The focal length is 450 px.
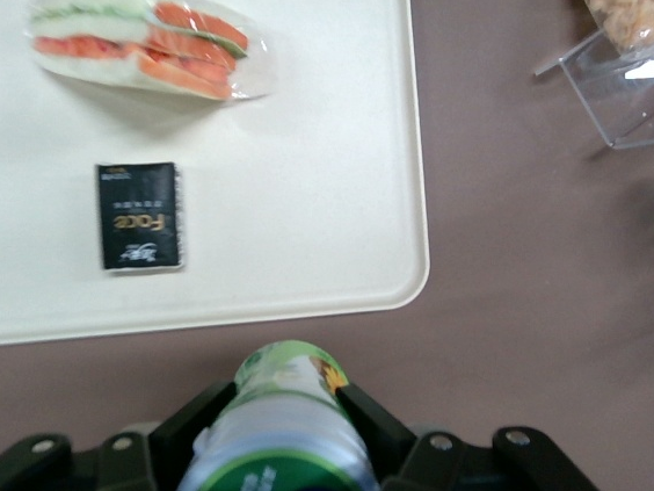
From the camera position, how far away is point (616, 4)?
315 millimetres

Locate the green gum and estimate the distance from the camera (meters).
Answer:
[284,424], 0.102 meters

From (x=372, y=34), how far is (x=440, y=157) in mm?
108

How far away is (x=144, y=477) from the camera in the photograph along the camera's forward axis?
0.086 meters

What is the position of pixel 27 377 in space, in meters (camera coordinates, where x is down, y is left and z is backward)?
(0.097, 0.221, -0.323)

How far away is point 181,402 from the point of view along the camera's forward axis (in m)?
0.335

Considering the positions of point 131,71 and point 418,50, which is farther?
point 418,50

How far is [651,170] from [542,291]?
13.6cm

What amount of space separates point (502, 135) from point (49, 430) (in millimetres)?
412

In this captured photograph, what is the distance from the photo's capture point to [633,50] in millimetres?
308

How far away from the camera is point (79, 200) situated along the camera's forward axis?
32.1 centimetres

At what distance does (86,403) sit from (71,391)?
0.046ft

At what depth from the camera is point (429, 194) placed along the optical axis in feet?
1.149

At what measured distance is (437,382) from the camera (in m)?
0.356

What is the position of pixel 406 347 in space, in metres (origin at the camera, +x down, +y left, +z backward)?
(0.080, -0.062, -0.352)

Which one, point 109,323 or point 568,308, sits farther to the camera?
point 568,308

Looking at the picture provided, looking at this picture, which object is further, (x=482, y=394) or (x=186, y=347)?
(x=482, y=394)

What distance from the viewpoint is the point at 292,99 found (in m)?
0.335

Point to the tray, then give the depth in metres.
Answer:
[313,225], 0.339 metres
